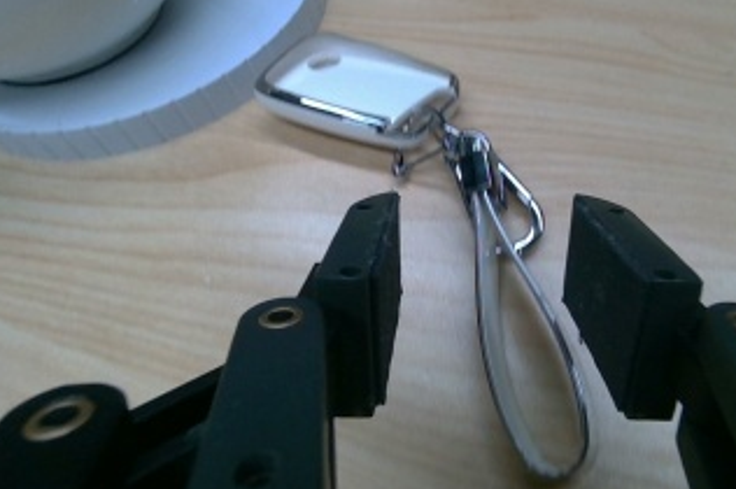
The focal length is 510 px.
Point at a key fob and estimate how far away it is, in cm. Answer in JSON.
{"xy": [343, 84], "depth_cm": 17.6}
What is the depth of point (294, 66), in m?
0.183
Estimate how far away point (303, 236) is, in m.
0.163
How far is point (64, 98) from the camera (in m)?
0.187
